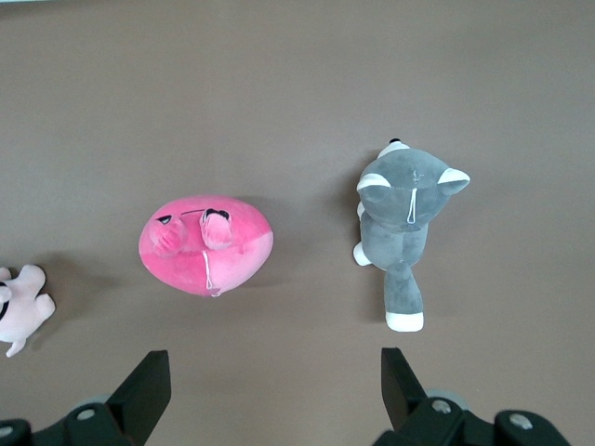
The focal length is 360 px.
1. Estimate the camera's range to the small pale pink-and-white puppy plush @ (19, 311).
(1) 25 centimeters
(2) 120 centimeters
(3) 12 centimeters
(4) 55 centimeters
4
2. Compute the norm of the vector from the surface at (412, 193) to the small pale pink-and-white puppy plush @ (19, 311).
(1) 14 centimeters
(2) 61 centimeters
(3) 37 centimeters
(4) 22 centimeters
2
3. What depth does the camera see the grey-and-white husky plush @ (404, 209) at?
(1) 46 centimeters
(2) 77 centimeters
1
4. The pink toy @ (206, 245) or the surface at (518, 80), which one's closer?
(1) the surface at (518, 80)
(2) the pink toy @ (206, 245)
2
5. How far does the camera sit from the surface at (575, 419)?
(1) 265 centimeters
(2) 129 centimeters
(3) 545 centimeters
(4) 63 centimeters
4
